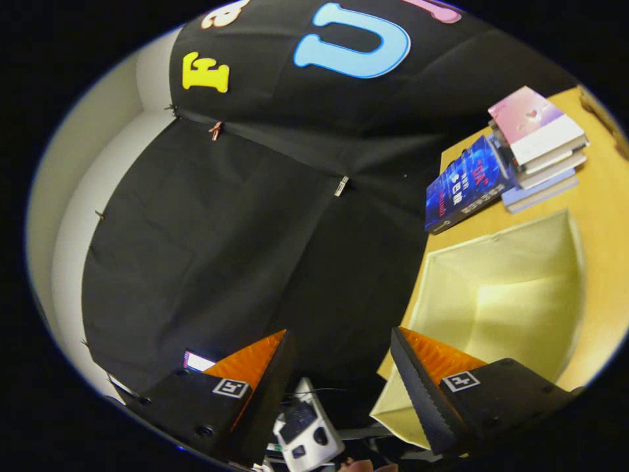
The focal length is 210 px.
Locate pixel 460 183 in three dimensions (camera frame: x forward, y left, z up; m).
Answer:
(0.378, -0.312, 0.138)

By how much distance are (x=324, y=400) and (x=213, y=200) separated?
1270mm

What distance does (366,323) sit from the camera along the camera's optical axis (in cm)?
88.9

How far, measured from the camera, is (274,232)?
93.2 centimetres

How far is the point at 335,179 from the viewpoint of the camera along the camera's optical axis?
3.359 feet

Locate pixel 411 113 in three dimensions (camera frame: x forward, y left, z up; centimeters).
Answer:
(54.1, -29.8, 47.0)

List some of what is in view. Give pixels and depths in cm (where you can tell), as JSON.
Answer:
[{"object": "dark blue book", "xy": [466, 183], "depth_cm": 35.4}, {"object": "pale yellow fabric storage box", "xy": [500, 288], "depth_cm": 22.7}, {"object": "pale wall", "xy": [87, 196]}, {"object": "wooden table", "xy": [605, 223]}]

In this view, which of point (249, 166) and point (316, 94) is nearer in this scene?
point (316, 94)

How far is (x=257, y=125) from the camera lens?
905 millimetres

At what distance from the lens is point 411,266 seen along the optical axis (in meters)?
0.960

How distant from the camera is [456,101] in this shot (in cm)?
40.1

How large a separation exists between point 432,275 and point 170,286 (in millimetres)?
1013

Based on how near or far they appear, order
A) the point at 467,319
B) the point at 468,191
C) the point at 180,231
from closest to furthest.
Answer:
1. the point at 467,319
2. the point at 468,191
3. the point at 180,231

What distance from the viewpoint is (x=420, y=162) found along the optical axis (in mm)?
744

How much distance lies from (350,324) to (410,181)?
78.5 centimetres

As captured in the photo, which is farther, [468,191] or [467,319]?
[468,191]

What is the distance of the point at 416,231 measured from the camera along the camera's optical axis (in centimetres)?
100.4

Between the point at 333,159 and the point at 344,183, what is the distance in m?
0.143
